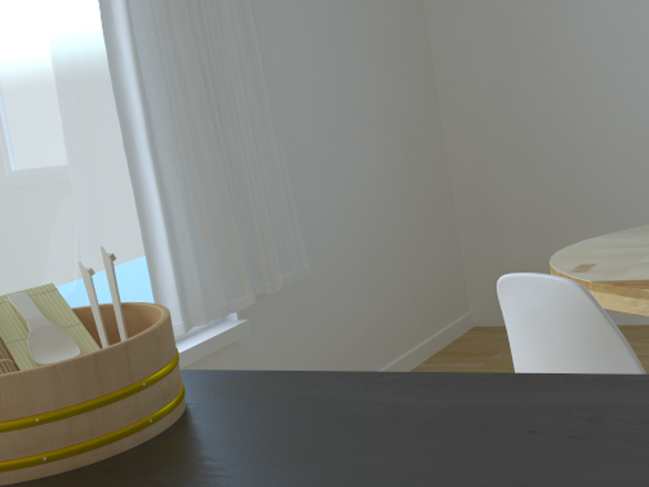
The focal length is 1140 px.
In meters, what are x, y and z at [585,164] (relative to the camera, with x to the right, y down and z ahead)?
(1.16, -0.35, 5.01)

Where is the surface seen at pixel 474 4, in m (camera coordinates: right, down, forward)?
(0.68, -1.09, 5.13)

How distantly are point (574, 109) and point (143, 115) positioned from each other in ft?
7.15

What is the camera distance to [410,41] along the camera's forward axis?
5146mm

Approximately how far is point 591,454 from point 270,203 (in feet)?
9.60

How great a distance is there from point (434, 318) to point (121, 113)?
83.0 inches

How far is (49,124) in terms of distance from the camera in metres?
3.51

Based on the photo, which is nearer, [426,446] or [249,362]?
[426,446]

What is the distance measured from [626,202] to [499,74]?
817mm

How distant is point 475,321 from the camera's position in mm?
5510

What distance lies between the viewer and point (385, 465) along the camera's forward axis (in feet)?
4.35

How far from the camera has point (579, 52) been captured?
490cm

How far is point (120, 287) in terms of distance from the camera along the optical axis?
373 centimetres

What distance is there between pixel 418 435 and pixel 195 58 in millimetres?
2548

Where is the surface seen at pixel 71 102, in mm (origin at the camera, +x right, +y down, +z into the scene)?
(-775, -436, 3580)

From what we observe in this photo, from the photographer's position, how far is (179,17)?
146 inches

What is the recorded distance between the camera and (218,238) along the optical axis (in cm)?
381

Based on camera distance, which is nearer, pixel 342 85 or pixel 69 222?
pixel 69 222

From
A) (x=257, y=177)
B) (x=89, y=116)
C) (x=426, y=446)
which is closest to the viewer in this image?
(x=426, y=446)

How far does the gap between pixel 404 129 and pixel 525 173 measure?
609 millimetres

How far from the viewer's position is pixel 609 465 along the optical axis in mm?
1205

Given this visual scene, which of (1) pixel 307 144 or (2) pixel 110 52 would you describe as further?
(1) pixel 307 144

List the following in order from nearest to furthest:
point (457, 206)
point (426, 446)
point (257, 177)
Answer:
1. point (426, 446)
2. point (257, 177)
3. point (457, 206)
